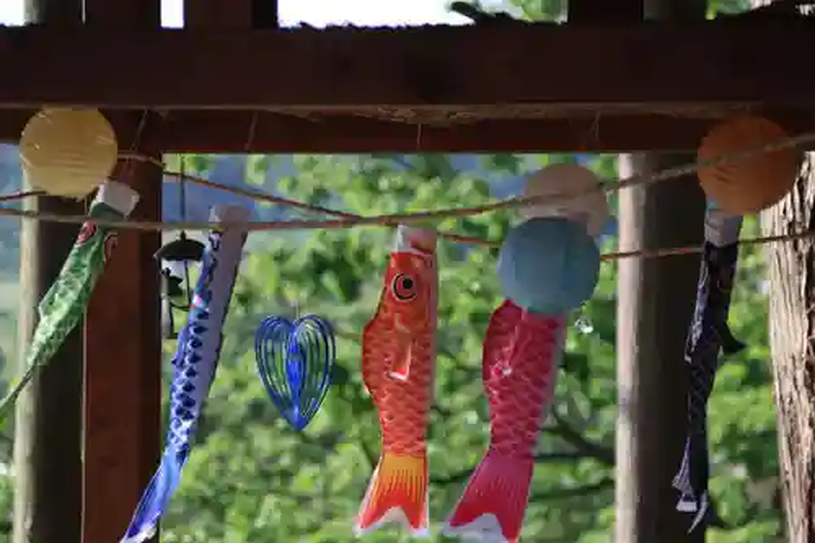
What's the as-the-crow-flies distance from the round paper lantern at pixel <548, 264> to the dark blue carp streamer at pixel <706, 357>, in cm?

Approximately 39.5 cm

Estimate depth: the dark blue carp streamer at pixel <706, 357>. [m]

Approximately 3.756 m

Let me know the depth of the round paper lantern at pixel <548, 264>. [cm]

Approximately 361.6 cm

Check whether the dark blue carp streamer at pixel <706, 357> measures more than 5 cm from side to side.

Yes

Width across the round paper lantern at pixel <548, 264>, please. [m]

Approximately 0.193 m

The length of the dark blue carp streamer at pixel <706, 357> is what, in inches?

Approximately 24.5 in

